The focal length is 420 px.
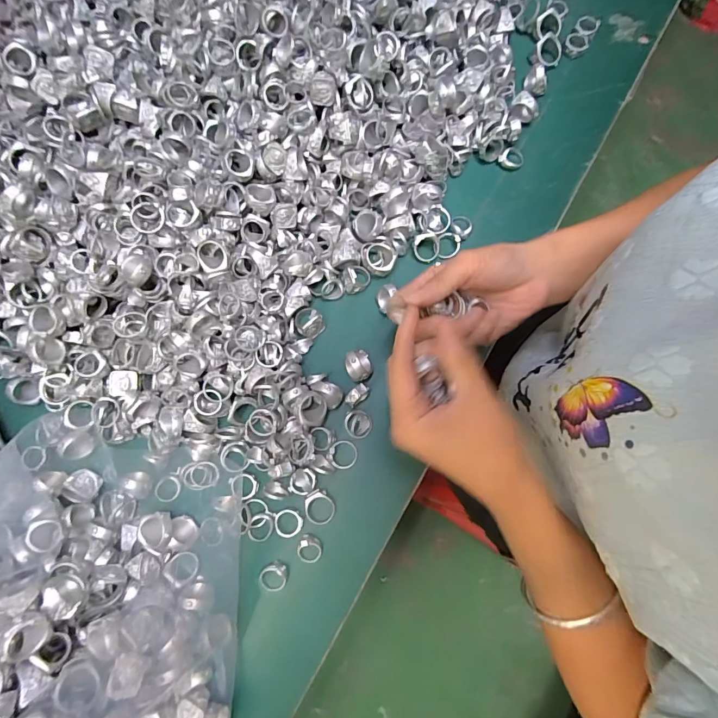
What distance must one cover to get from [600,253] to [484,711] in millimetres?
1116

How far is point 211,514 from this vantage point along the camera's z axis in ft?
1.135

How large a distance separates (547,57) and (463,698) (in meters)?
1.221

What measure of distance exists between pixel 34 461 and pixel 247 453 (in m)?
0.184

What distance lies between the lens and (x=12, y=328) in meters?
0.373

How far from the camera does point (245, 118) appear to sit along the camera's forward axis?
1.215ft

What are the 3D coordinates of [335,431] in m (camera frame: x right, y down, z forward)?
(-0.021, 0.063, 0.362)

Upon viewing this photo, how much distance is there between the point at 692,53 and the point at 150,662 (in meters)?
2.035

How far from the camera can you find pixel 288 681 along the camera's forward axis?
32.6cm

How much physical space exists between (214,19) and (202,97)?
0.200 feet

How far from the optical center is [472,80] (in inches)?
15.98

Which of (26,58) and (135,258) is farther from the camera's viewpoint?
(26,58)

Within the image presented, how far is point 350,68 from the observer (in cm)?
38.0

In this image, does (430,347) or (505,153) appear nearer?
(430,347)

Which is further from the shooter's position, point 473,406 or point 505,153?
point 505,153

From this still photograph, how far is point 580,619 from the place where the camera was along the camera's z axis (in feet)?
0.850

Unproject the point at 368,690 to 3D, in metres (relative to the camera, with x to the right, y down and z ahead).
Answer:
(0.022, 0.755, 0.941)

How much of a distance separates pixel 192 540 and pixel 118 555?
5.7 cm

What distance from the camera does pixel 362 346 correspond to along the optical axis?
379 mm

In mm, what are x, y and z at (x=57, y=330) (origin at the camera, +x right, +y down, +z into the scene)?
(-249, -23, 345)

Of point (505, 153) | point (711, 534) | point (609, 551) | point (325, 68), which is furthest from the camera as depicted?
point (505, 153)

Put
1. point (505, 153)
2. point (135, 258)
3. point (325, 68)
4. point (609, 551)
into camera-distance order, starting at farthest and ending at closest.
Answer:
1. point (505, 153)
2. point (325, 68)
3. point (135, 258)
4. point (609, 551)

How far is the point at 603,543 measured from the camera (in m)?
0.235
